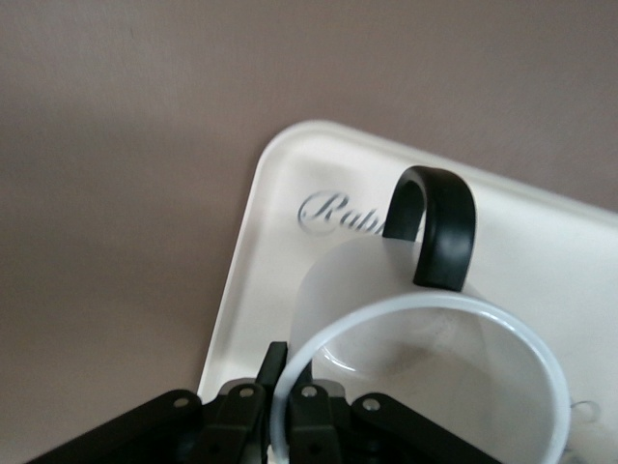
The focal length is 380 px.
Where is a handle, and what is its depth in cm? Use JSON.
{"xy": [436, 227], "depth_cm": 10.9}
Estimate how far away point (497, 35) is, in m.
0.203
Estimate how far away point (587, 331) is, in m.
0.238
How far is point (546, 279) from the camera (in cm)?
23.0
